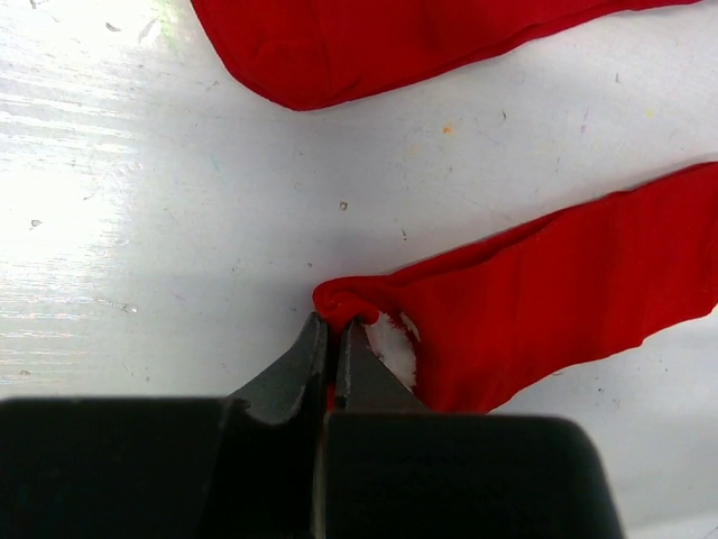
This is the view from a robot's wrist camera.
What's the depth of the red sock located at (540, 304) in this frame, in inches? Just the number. 7.3
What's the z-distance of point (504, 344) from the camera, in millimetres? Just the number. 181
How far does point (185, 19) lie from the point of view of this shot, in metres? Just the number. 0.113
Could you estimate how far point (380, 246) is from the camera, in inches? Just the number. 6.2
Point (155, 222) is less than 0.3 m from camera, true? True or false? true
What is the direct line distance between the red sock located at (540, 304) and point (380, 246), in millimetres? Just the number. 78
